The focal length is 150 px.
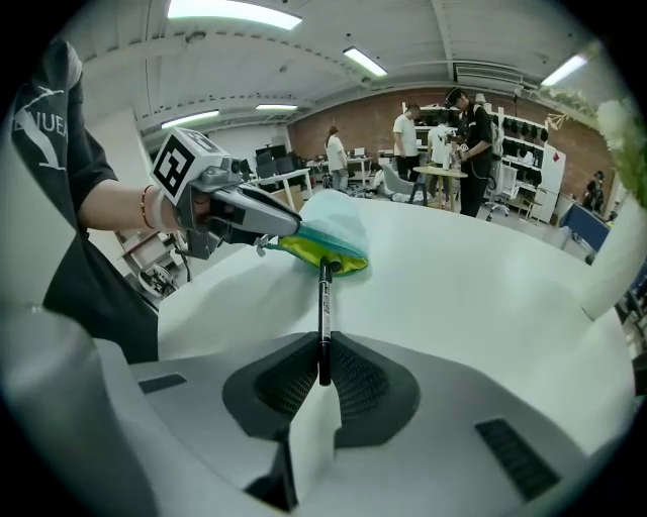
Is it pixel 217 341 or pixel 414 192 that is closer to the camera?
pixel 217 341

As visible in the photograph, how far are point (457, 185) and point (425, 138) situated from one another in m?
1.258

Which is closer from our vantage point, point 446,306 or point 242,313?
point 446,306

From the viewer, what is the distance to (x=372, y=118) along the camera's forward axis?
124.68 inches

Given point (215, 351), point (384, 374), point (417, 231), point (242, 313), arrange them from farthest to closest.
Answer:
point (417, 231)
point (242, 313)
point (215, 351)
point (384, 374)

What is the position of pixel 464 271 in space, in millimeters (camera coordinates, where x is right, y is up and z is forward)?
(197, -18, 171)

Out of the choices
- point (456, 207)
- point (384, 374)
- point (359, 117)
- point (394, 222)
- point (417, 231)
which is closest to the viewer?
point (384, 374)

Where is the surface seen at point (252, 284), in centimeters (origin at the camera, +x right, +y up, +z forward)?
(-11.3, -4.0, 22.5)

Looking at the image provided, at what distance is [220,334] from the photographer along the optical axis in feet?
0.514

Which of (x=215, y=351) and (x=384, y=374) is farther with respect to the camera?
(x=215, y=351)

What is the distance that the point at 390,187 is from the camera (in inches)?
55.72

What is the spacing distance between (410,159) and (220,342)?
10.246ft

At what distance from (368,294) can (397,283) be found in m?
0.042

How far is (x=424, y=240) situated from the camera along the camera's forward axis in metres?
0.244

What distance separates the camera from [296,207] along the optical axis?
2754 millimetres

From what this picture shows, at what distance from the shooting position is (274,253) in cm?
28.3

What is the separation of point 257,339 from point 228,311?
7.1 cm

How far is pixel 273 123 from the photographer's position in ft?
14.451

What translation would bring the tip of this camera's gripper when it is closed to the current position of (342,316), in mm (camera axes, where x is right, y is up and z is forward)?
(26, -10, 53)

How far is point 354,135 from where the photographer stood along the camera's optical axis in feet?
12.214

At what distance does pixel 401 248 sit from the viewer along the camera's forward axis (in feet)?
0.777

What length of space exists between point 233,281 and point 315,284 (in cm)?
14.8

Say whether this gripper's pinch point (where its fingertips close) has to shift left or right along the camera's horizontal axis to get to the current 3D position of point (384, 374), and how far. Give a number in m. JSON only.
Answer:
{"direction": "right", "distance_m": 0.038}

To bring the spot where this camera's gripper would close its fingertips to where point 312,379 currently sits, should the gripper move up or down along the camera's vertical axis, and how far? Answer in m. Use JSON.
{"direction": "down", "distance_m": 0.033}

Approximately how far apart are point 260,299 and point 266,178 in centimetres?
304.7

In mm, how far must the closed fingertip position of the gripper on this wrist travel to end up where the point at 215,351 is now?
134

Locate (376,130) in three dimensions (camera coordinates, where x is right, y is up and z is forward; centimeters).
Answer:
(140.1, 345.2, 330.2)
